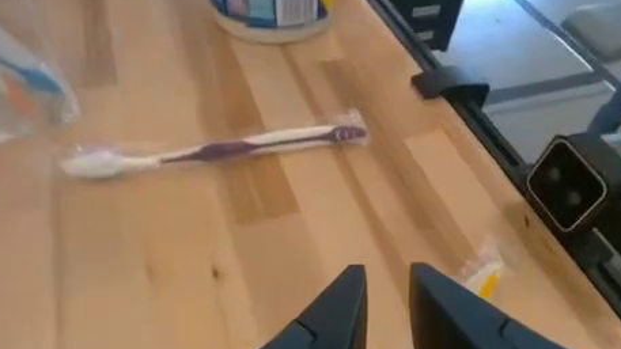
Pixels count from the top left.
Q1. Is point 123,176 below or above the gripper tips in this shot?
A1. Above.

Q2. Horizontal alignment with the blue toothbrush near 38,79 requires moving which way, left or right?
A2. Left.

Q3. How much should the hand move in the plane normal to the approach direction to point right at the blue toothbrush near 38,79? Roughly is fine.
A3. 0.21 m left and 0.03 m up.

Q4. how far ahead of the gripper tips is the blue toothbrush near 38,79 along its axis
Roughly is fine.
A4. Roughly 0.19 m.

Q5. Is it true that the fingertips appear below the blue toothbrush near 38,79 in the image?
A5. Yes.

